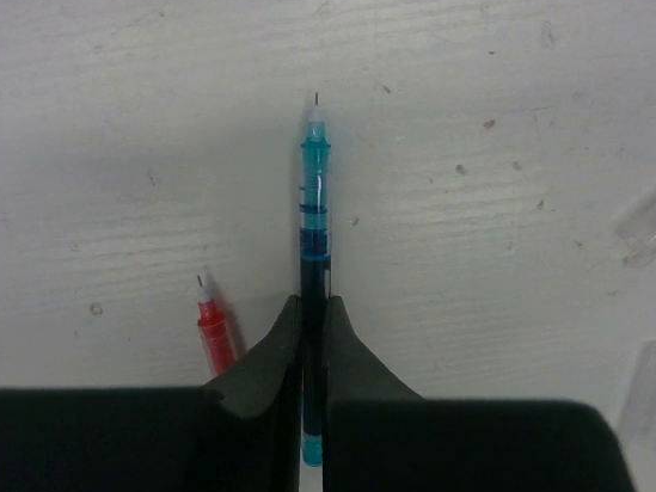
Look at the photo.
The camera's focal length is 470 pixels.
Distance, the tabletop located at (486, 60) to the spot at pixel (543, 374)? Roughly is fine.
Close to 11 centimetres.
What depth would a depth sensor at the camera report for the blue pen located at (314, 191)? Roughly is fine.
14 centimetres from the camera.
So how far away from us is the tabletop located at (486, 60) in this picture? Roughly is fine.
Approximately 13 centimetres.
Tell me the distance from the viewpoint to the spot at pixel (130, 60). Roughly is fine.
Somewhere near 13 centimetres.
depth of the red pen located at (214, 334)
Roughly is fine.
About 15 centimetres from the camera.
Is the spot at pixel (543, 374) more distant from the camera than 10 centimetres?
yes
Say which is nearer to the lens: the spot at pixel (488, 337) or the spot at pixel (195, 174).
Going with the spot at pixel (195, 174).
